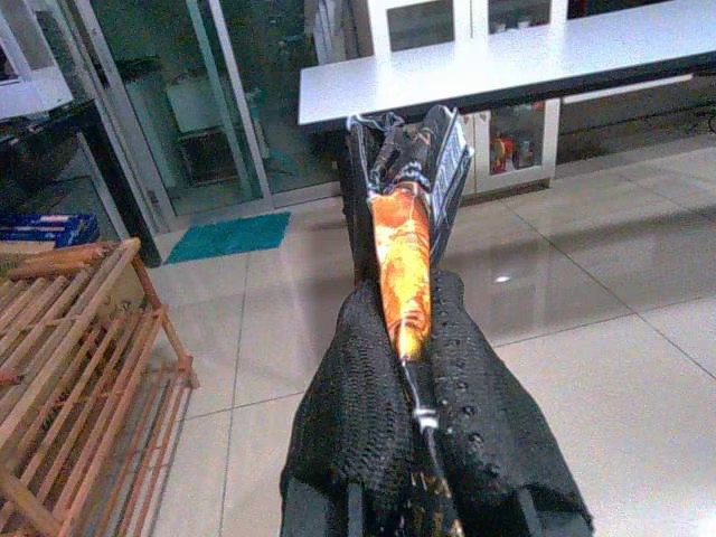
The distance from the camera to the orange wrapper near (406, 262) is 80 millimeters.
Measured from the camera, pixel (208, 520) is 879 millimeters away.
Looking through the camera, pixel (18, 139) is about 1158 millimeters away.
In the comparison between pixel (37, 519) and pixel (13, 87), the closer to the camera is pixel (37, 519).
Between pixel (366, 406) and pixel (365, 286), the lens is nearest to pixel (366, 406).
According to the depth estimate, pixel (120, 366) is 1062 millimeters from the camera.
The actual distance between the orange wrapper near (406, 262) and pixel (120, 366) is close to 1162 millimeters.
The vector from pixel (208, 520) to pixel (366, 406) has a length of 991 millimeters.
